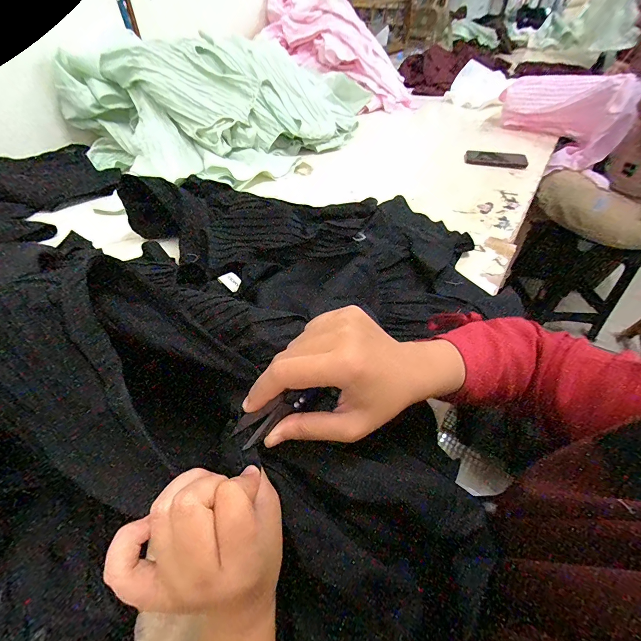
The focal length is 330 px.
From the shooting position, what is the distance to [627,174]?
40.55 inches

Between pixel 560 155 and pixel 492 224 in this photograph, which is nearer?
pixel 492 224

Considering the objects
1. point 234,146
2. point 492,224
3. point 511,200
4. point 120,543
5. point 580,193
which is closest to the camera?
point 120,543

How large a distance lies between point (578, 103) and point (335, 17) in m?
0.871

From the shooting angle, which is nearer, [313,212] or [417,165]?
[313,212]

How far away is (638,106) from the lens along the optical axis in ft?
2.977

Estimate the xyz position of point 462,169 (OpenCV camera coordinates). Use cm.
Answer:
(56.8, -60.3, 130.8)

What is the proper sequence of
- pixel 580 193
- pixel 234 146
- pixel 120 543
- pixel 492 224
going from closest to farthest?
1. pixel 120 543
2. pixel 492 224
3. pixel 234 146
4. pixel 580 193

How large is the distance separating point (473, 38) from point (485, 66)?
97.3cm

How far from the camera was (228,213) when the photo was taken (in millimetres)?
553

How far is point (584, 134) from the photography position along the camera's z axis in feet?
3.432

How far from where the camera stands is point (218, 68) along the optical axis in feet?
2.848

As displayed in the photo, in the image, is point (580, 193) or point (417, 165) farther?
point (417, 165)

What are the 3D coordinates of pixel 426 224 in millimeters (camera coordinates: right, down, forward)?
(222, -202, 687)

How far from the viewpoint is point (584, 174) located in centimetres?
107.8

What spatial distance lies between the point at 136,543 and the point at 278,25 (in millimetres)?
1634

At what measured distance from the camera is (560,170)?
1.070 metres

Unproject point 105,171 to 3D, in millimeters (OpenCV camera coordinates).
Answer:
(-548, -380, 834)

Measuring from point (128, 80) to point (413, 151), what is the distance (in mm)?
1031

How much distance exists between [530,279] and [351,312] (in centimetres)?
167.1

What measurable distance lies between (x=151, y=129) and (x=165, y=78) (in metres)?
0.129

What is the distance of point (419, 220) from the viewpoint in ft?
2.307

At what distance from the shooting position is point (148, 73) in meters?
0.840
